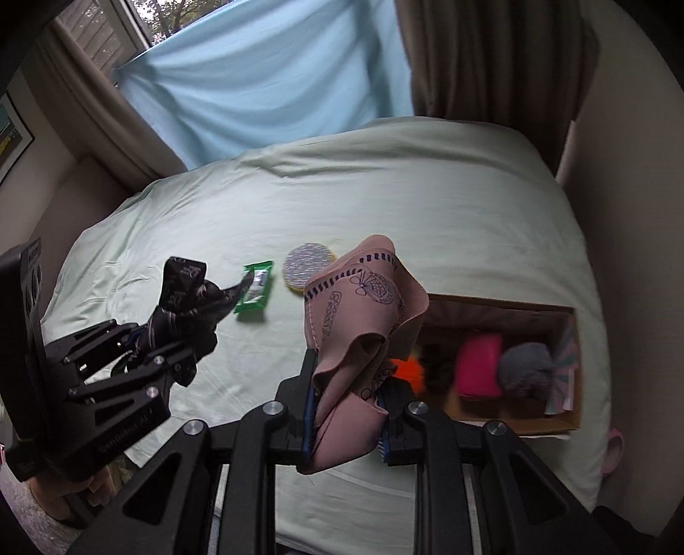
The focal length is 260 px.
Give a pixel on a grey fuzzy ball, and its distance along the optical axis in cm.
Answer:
(524,370), 25.4 cm

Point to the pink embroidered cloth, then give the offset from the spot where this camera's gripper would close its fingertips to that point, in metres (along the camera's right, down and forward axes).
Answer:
(355, 337), offset (0.004, -0.019, -0.036)

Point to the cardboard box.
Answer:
(573,410)

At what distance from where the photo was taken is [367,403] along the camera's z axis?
8.6 centimetres

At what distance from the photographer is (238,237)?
0.60 meters

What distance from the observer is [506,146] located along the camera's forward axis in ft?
1.62

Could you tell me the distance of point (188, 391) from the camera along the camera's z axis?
44.4 centimetres

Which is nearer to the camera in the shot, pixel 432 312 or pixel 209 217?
pixel 432 312

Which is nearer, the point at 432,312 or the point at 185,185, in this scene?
the point at 432,312

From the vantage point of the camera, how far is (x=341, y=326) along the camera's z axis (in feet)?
0.33

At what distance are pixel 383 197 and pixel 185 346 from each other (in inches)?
19.53

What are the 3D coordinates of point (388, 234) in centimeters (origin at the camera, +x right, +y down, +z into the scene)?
(8.9, -10.6, 49.1)

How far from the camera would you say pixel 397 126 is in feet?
1.94

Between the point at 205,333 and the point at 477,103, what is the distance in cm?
85.0

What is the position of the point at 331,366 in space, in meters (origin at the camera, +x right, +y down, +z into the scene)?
(-0.004, 0.028, 0.093)

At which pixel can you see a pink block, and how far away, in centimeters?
[478, 363], 30.5 centimeters

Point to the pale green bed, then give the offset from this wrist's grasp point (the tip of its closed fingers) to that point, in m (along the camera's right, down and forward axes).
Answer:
[428, 205], offset (0.175, -0.209, 0.369)

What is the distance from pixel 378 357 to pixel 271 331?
39.6 centimetres

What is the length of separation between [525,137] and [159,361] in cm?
84.4

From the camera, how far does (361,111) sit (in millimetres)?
830

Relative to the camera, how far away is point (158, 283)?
0.62 metres

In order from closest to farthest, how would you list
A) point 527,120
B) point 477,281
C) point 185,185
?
point 477,281 → point 527,120 → point 185,185
